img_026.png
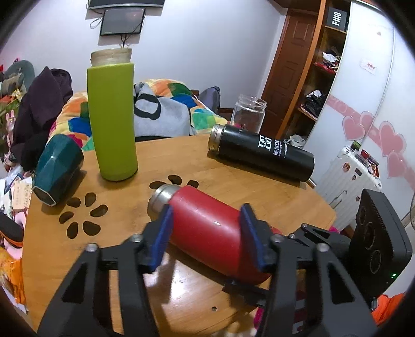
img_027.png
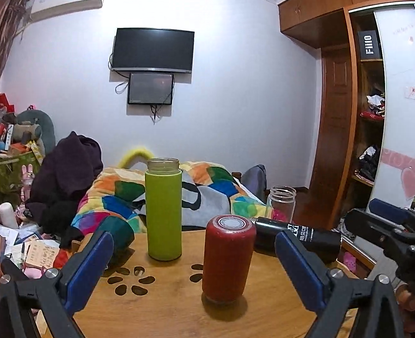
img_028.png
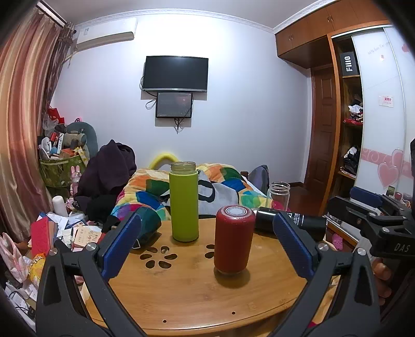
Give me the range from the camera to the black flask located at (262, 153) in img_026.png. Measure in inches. Around 10.7 inches.
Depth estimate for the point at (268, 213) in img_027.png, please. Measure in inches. Maybe 16.9 inches.
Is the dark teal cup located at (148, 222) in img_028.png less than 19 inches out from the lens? Yep.
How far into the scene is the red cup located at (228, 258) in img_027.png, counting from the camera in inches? The camera is 8.0 inches from the red cup located at (228, 258) in img_027.png.
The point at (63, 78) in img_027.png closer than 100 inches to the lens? Yep.
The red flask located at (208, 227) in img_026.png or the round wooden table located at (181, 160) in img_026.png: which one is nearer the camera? The nearer one is the red flask.
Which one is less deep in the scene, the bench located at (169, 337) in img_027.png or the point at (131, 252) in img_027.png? The bench located at (169, 337) in img_027.png.
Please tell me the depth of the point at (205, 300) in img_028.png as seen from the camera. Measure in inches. 7.3 inches or so.
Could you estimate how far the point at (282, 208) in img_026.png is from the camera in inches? About 9.1 inches.
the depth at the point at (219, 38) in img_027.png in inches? Approximately 66.7 inches.
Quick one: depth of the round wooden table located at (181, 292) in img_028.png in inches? 7.7 inches from the camera.
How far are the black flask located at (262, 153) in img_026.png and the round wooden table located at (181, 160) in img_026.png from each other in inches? Roughly 5.7 inches in a straight line.
